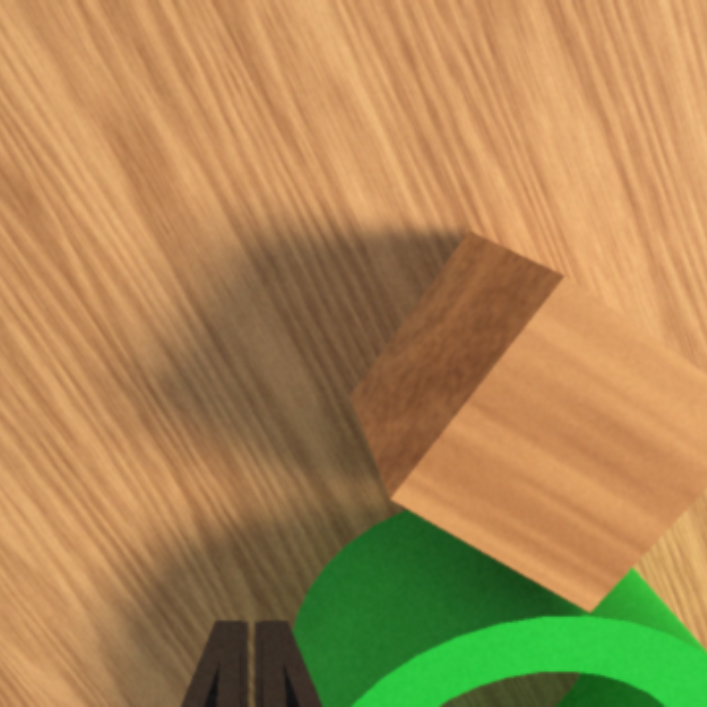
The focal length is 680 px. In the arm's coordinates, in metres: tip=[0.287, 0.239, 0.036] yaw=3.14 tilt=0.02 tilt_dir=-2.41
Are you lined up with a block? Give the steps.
Block: pixel (543, 423)
Spot straight below the gripper: (247, 446)
Error right in the image ≈ 0.053 m
Error up in the image ≈ 0.029 m
Image right, in the arm's axes = (cos(yaw), sin(yaw)) = (cos(3.14), sin(3.14)) = (-1.000, 0.002)
Image up, in the arm's axes = (-sin(yaw), cos(yaw)) = (-0.002, -1.000)
Move = error right × image right + error up × image up = 0.053 × (-1.000, 0.002) + 0.029 × (-0.002, -1.000) = (-0.053, -0.029) m
Target = tip + move = (0.287, 0.239) + (-0.053, -0.029) = (0.234, 0.210) m
Distance to move = √((-0.053)² + (-0.029)²) = 0.060 m
Lined up (within 0.02 m)? 0.060 ≥ 0.02, so no
